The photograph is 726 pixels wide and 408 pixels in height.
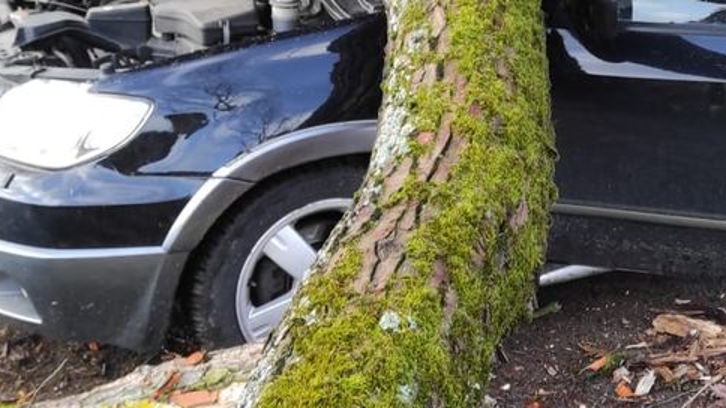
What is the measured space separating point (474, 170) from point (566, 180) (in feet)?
4.64

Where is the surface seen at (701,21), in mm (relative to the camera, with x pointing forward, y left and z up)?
(3249, -1146, 617)

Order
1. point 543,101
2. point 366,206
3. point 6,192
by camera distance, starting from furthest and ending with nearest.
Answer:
1. point 6,192
2. point 543,101
3. point 366,206

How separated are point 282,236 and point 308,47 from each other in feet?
2.04

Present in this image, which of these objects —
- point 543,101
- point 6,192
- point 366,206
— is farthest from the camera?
point 6,192

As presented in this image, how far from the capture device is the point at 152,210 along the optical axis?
321 cm

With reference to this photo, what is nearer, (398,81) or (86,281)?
(398,81)

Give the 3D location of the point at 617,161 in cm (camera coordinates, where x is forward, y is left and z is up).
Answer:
(337, -87, 14)

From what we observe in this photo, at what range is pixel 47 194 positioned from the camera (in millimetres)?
3170

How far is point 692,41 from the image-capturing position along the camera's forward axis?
3.24 metres

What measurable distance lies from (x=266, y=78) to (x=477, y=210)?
141 centimetres

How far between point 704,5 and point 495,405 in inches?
59.4

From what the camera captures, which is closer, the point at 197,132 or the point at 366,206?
the point at 366,206

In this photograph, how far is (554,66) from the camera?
331 cm

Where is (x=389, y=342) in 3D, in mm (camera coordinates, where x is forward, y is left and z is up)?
(1664, -47, -223)

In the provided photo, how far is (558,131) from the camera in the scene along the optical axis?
3.38 m

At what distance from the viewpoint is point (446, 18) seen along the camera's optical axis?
2.53 metres

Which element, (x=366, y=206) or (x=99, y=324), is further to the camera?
(x=99, y=324)

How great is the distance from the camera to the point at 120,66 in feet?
11.4

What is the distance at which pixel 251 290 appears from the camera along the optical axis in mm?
3455

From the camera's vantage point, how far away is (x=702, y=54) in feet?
10.6

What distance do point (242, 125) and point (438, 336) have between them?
1652 mm

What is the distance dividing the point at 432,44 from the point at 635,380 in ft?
4.78
